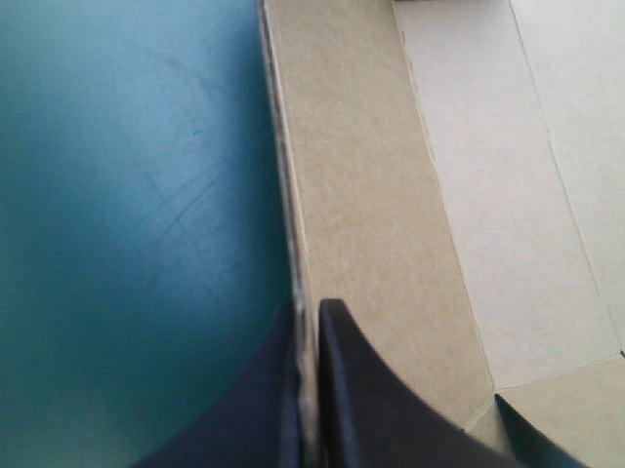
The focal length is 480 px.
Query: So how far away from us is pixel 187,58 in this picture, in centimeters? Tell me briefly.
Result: Along the camera's viewing axis, pixel 187,58 is 32.9 cm out.
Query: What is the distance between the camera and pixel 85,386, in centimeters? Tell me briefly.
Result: Seen from the camera, pixel 85,386 lies at a depth of 28.0 cm.
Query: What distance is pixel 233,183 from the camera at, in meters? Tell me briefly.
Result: Pixel 233,183 appears at a camera distance of 0.311 m.
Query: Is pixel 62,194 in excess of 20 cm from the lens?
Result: yes
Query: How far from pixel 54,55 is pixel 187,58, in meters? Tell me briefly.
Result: The actual distance between pixel 187,58 and pixel 54,55 is close to 0.084 m.
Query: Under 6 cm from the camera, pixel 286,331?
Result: no
